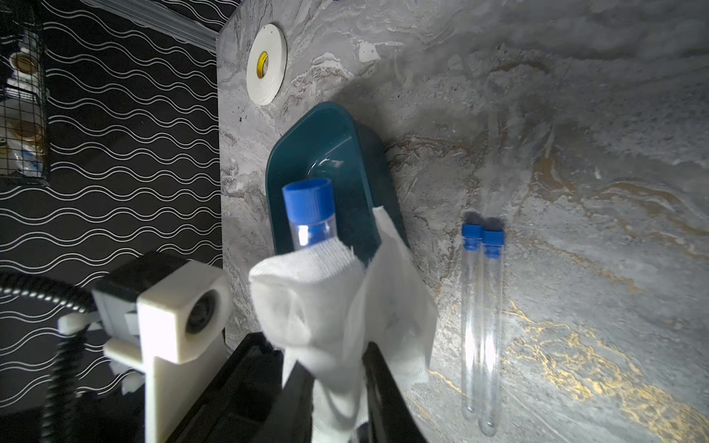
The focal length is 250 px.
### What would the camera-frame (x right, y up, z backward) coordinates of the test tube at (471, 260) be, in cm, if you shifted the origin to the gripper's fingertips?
[11.1, 1.5, -12.0]

